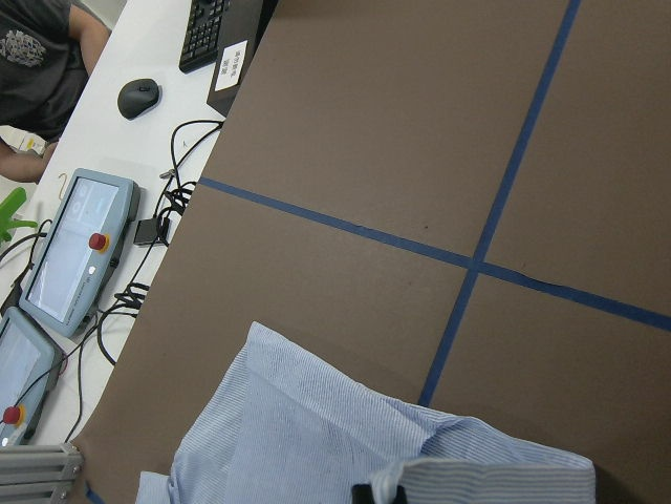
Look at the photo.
> Going by depth from the camera, is the spot at x=396, y=101 the nearer one relative to the spot at x=172, y=81? Format: JSON
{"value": true}
> Camera-to-spot at x=27, y=278 range? Give it in centimetres. Format: JSON
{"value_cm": 99.7}
> Work out how far the spot at x=50, y=214 is from the camera's viewpoint. Give it in centimetres. Format: JSON
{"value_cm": 105.8}
> Estimate how far from the lens the spot at x=455, y=428 is. Give it in centimetres. Format: JSON
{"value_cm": 38.4}
> With the spot at x=596, y=295 as zero, what's the depth of the spot at x=66, y=428? Give it in centimetres. Format: JSON
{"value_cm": 44.4}
